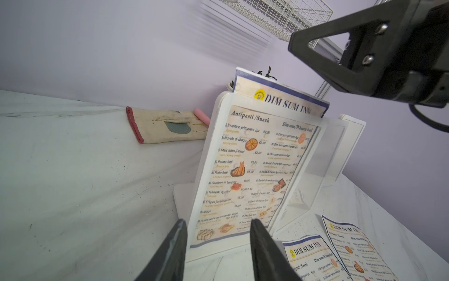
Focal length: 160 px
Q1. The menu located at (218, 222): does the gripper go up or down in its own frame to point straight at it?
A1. down

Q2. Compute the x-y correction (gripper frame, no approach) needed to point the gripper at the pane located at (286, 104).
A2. 70 millimetres to the right; 42 millimetres up

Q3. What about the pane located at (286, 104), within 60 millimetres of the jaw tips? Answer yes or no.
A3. no

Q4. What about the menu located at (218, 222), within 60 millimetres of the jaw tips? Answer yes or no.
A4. no

